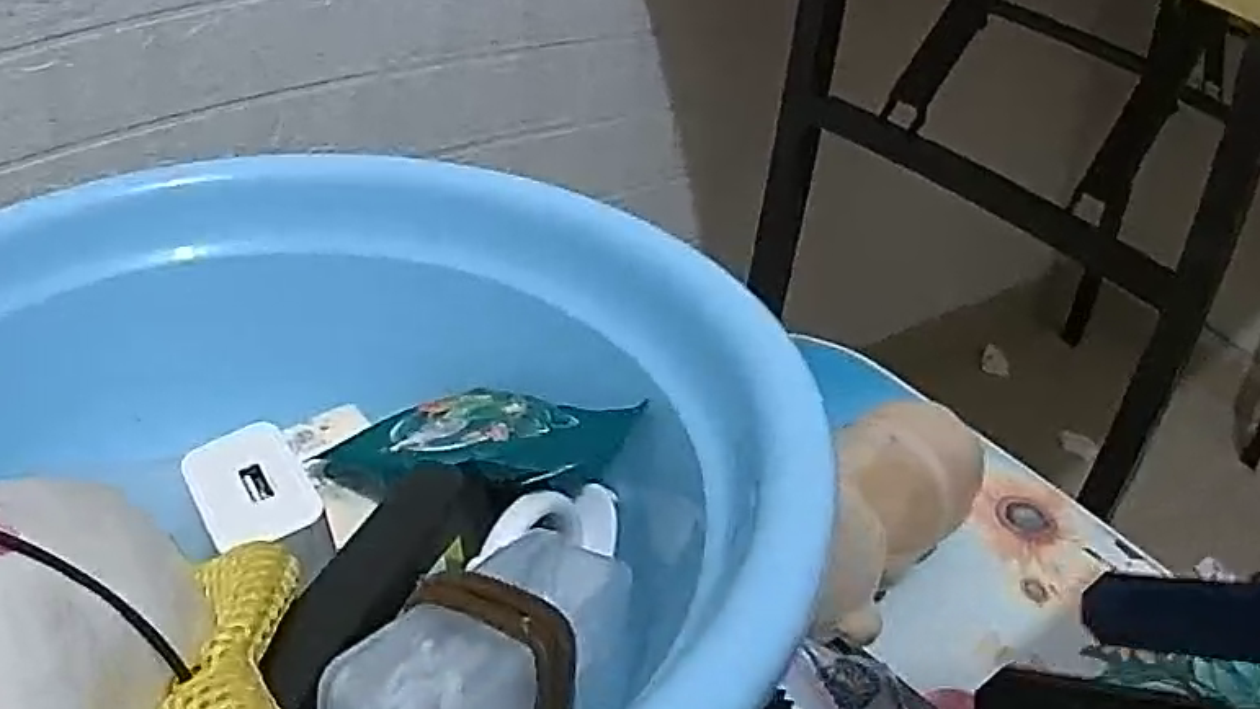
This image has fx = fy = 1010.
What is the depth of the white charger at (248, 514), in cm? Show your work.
Actual size ≈ 2.5 cm
Edge pixels: (209, 533), (314, 484)
Size in pixels = √((314 - 209)² + (533 - 484)²) = 116 px
Depth = focal length × actual size / size in pixels = 1010 × 2.5 / 116 = 21.8 cm
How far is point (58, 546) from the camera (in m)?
0.15
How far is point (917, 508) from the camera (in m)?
0.26
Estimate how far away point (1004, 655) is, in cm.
26.5
